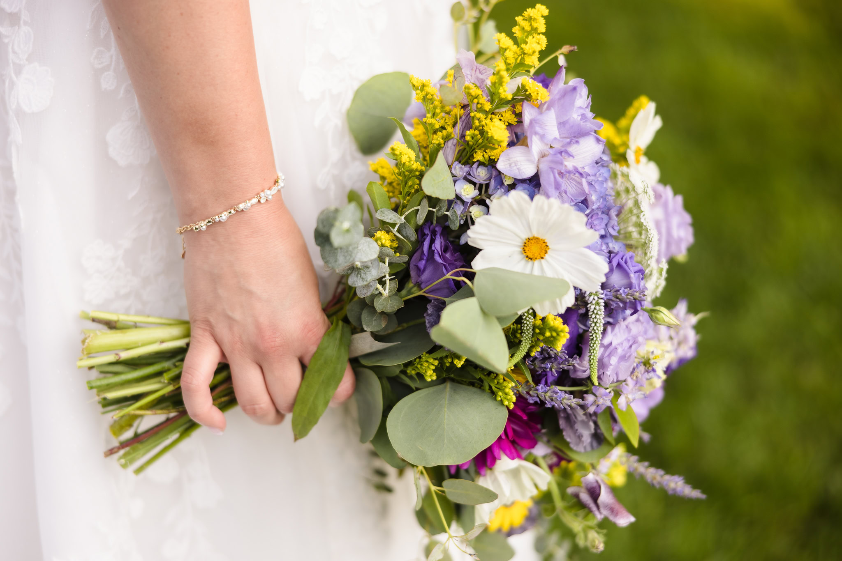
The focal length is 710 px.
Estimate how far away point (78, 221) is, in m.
0.396
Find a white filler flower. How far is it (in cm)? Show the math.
Location: (538, 243)
Endpoints: (481, 216), (604, 277)
Size in pixels = √((604 − 481)² + (277 − 216)²) = 137 px
Actual size ≈ 6.5 cm
Distance from the camera = focal length × actual size ÷ size in pixels = 710 × 6.5 ÷ 137 = 33.7 cm
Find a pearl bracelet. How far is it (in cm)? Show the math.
Location: (232, 210)
Endpoints: (181, 237), (283, 183)
Size in pixels = √((283 − 181)² + (237 − 183)²) = 115 px
Actual size ≈ 6.2 cm
Distance from the camera = focal length × actual size ÷ size in pixels = 710 × 6.2 ÷ 115 = 38.3 cm
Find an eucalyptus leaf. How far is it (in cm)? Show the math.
Location: (445, 424)
Endpoints: (389, 434), (507, 413)
Size in pixels = √((507 − 389)² + (434 − 413)²) = 120 px
Actual size ≈ 6.3 cm
Distance from the camera = focal length × actual size ÷ size in pixels = 710 × 6.3 ÷ 120 = 37.3 cm
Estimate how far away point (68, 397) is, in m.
0.408
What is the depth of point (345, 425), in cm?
45.4
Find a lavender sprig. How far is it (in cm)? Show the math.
Location: (661, 479)
Endpoints: (621, 460), (705, 498)
Size in pixels = √((705 − 621)² + (498 − 460)²) = 92 px
Actual size ≈ 5.8 cm
Distance from the camera = focal length × actual size ÷ size in pixels = 710 × 5.8 ÷ 92 = 44.8 cm
